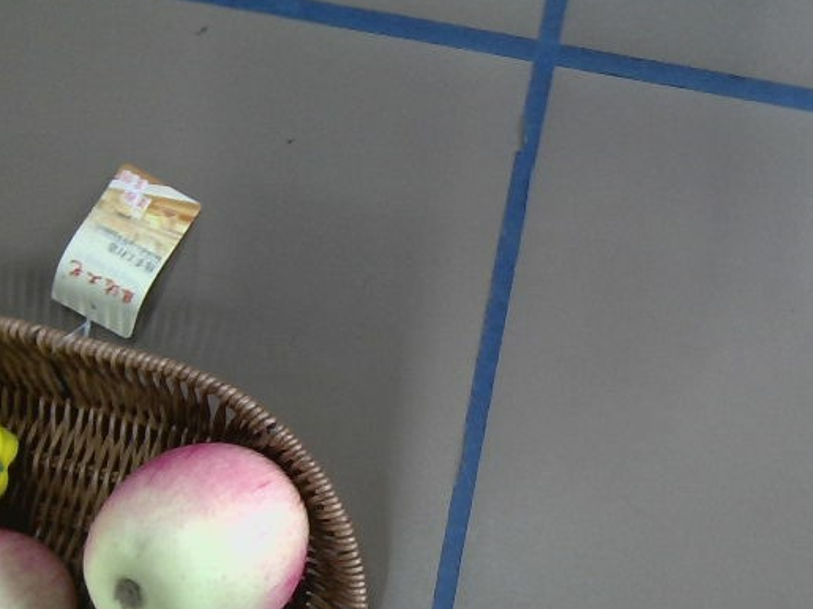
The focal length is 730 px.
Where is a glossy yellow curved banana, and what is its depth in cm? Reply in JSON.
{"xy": [7, 440], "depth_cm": 31.5}
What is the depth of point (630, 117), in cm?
33.6
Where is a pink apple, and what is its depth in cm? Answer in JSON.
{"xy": [196, 543], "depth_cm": 27.2}
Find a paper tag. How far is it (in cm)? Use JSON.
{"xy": [116, 256], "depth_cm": 33.5}
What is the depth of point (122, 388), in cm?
32.0
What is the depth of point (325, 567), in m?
0.330
